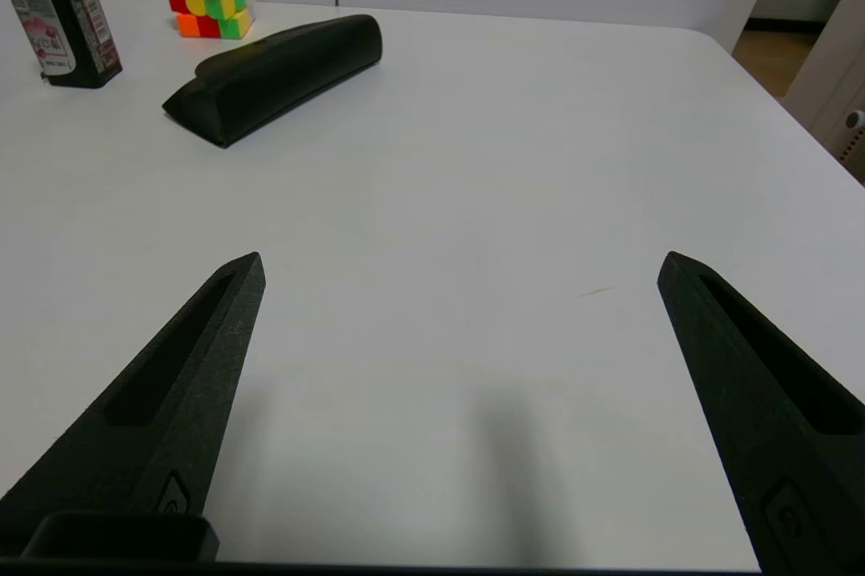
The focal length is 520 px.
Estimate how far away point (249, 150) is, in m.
0.336
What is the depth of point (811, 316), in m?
0.249
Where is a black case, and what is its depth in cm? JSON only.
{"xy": [275, 77], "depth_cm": 34.4}
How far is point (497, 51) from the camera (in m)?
0.491
